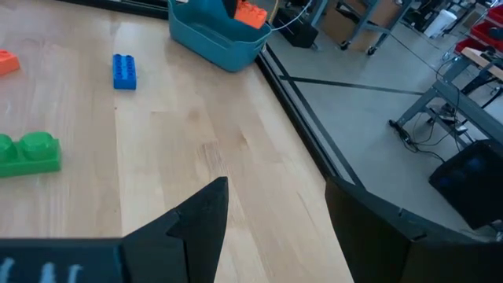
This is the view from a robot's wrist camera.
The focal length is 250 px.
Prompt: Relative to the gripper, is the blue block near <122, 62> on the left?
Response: Yes.

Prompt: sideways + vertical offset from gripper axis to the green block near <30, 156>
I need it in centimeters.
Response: 23.4 centimeters left, then 4.5 centimeters down.

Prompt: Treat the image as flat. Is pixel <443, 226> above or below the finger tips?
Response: Below.

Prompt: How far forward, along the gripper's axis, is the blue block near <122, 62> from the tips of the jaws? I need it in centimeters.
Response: 32.2 centimeters.

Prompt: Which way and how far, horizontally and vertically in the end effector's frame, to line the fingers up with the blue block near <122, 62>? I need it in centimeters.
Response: 21.6 centimeters left, then 3.5 centimeters up.

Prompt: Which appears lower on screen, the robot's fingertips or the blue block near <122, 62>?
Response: The robot's fingertips.

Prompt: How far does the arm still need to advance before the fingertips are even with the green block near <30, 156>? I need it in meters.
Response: 0.135 meters.

